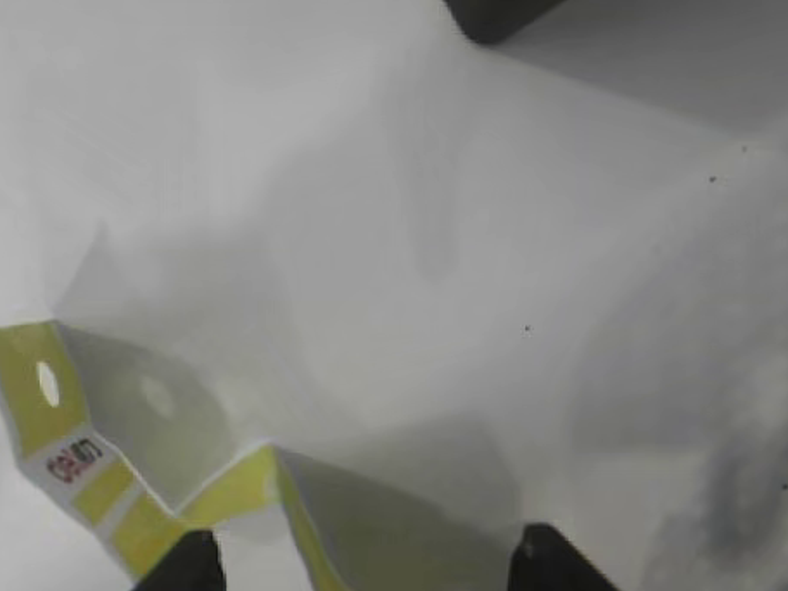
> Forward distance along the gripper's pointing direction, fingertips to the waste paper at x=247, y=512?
4.0 centimeters
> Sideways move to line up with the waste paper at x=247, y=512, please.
2.2 centimeters left
